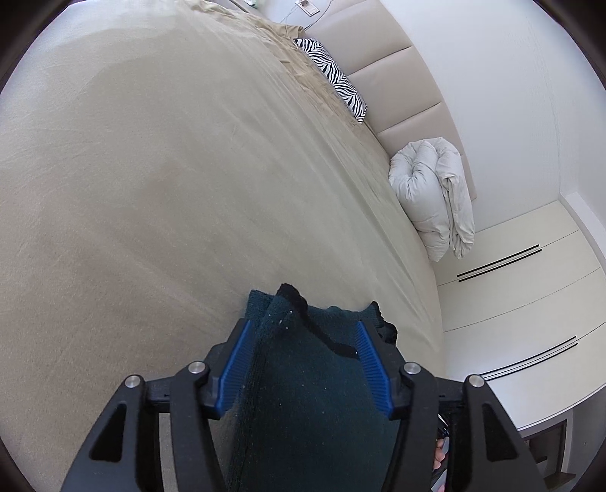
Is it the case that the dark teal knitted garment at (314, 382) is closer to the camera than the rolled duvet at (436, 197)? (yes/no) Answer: Yes.
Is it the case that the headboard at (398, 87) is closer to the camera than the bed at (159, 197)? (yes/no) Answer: No.
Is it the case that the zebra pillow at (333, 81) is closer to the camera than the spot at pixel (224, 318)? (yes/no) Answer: No.
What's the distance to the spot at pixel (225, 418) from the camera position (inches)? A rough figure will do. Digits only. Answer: 4
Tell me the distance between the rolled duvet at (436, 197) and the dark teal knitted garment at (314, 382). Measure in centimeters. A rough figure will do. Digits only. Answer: 121
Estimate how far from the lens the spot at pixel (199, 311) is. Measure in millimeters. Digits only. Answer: 125
